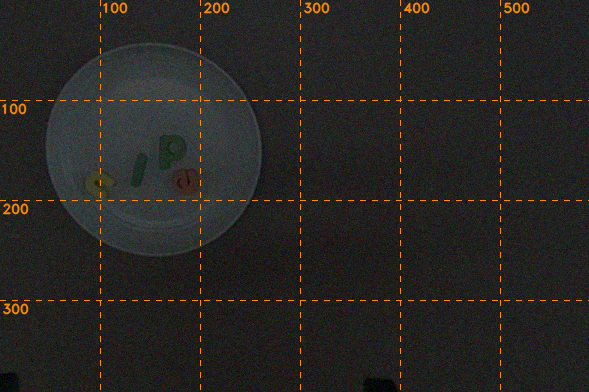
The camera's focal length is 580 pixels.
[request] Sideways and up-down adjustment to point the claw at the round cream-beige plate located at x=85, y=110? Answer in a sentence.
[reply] The gripper is lined up with the round cream-beige plate located at x=85, y=110 once it moves 12.7 cm left and 7.8 cm up.
